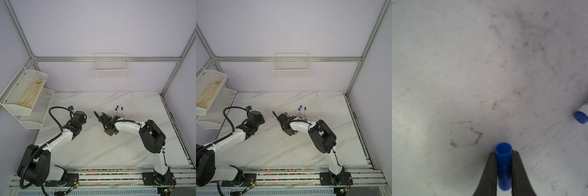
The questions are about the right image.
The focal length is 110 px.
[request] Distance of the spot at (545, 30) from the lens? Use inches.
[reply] It's 3.3 inches away.
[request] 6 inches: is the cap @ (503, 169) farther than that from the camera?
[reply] no
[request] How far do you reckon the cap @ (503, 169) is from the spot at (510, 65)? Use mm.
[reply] Around 75 millimetres.
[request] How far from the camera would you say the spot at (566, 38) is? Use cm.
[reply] Somewhere near 8.9 centimetres.
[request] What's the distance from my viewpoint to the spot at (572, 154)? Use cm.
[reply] About 12.9 centimetres.
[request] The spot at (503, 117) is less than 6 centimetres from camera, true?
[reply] no
